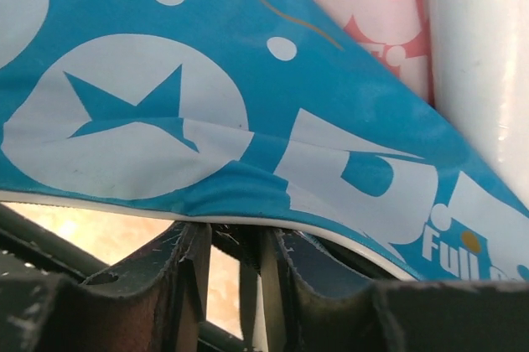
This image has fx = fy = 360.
Question: If you cut the photo in half but wanted to keep the part of the blue cover near (178,95), which half would you throw away, right or left?
Answer: right

Question: If you push the blue cover near (178,95) toward the centre of the photo, on which side of it are you, right or left?
Answer: left

